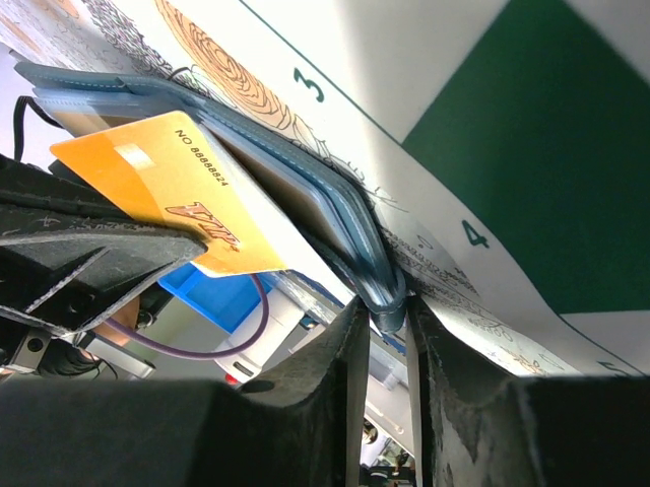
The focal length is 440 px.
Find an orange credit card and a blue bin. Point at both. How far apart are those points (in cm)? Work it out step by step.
Orange credit card: at (166, 172), depth ≈ 14.5 cm
Blue bin: at (222, 298), depth ≈ 78.8 cm
Difference in the image plane ≈ 25.4 cm
Depth difference = 78.8 - 14.5 = 64.3 cm
Distance = √(difference in the image plane² + depth difference²) = √(25.4² + 64.3²) = 69.1 cm
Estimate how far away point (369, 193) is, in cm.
9.7
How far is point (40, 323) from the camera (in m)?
0.19
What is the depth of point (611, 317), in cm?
6.5
